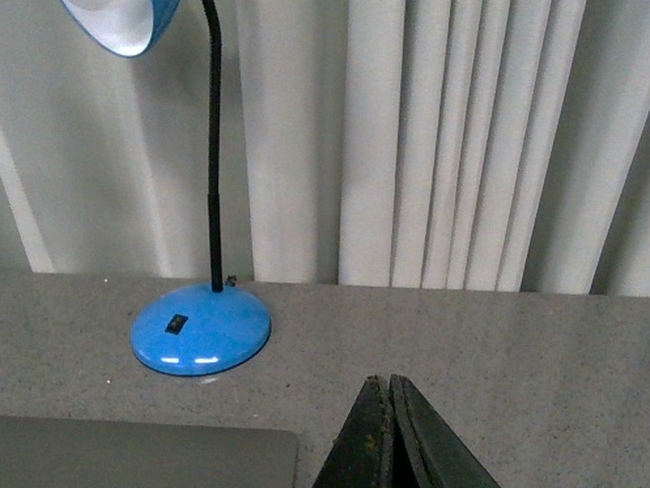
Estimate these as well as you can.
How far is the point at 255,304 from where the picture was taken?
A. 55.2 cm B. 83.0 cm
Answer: A. 55.2 cm
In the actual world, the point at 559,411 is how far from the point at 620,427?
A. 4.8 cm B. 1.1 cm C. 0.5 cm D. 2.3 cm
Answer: A. 4.8 cm
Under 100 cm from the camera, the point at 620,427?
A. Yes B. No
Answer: A. Yes
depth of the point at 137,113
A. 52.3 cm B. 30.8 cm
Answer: A. 52.3 cm
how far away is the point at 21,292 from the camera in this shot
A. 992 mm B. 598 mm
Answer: B. 598 mm
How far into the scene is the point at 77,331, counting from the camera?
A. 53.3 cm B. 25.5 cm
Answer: A. 53.3 cm
